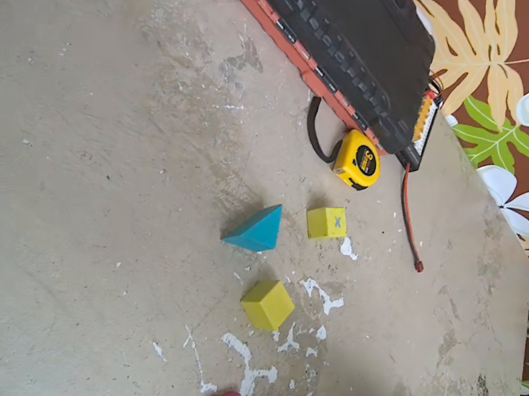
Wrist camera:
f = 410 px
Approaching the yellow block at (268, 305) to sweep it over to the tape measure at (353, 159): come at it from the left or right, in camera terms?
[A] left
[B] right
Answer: A
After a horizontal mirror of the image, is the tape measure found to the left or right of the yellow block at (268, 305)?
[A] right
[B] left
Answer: B
